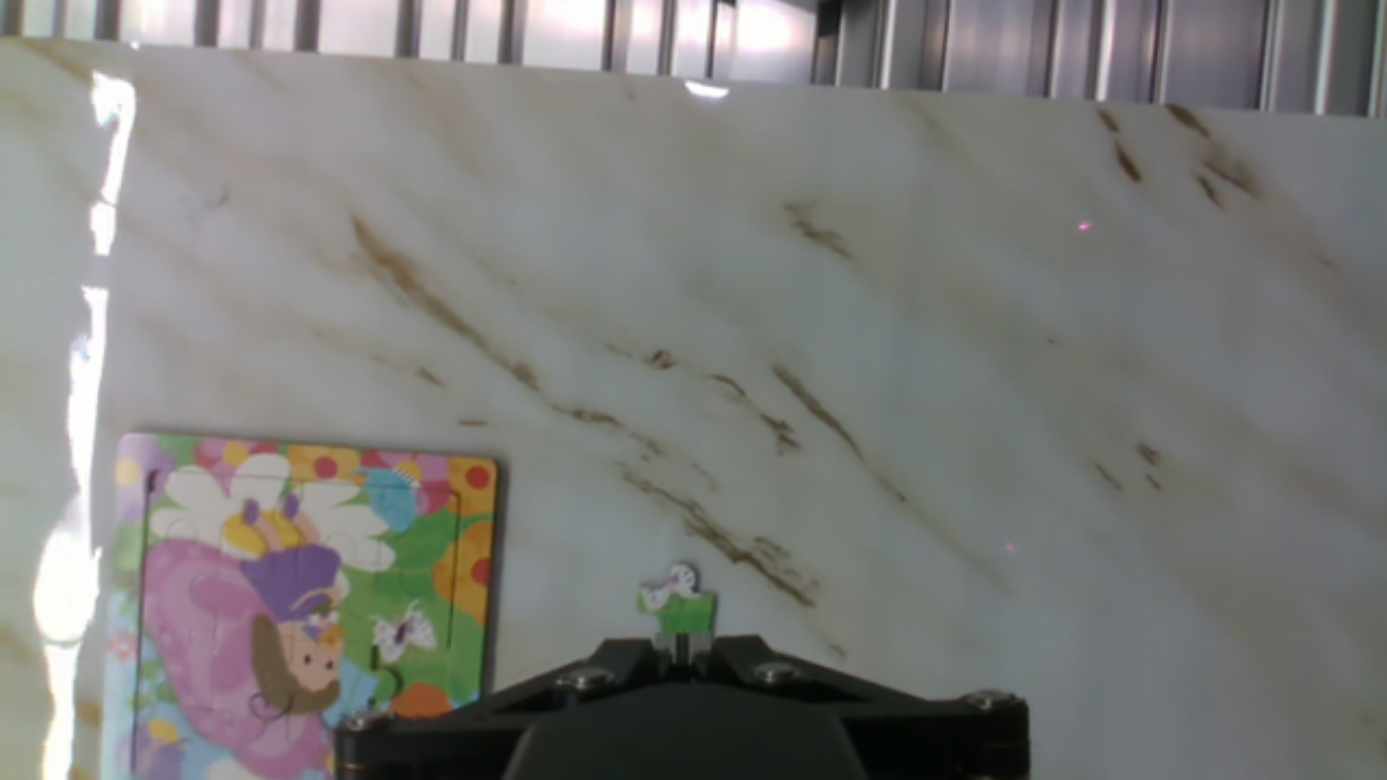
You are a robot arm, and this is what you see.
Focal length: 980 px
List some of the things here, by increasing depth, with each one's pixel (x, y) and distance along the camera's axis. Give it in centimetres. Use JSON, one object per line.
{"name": "green puzzle piece", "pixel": [679, 614], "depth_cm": 37.4}
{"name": "colorful jigsaw puzzle board", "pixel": [265, 594], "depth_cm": 37.6}

